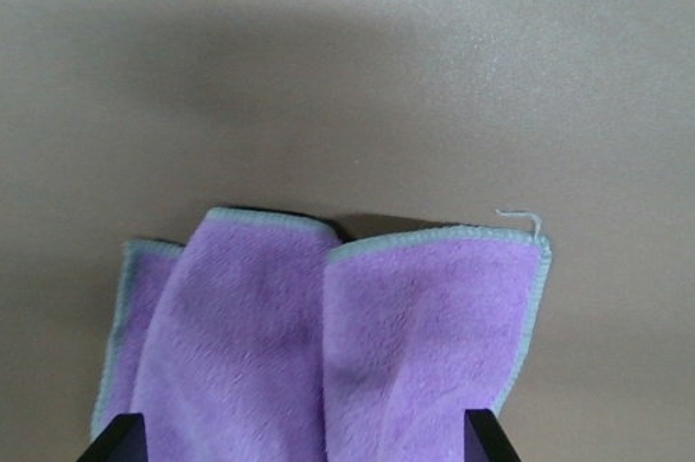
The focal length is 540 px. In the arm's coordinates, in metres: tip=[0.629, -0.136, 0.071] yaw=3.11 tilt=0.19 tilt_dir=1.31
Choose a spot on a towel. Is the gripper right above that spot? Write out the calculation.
Towel: at (328, 361)
Where the gripper would land: (318, 345)
Offset right in the image ~ 0.004 m
Offset up in the image ~ -0.004 m
Image right, in the arm's axes = (cos(yaw), sin(yaw)) = (cos(3.11), sin(3.11)) = (-1.000, 0.032)
Image up, in the arm's axes = (-sin(yaw), cos(yaw)) = (-0.032, -1.000)
Move = offset right * image right + offset up * image up = 0.004 * (-1.000, 0.032) + (-0.004) * (-0.032, -1.000) = (-0.004, 0.004) m
Goal = tip + move = (0.629, -0.136) + (-0.004, 0.004) = (0.625, -0.132) m
Length of the move = sqrt((-0.004)**2 + 0.004**2) = 0.006 m
Lined up (within 0.02 m)? 0.006 < 0.02, so yes
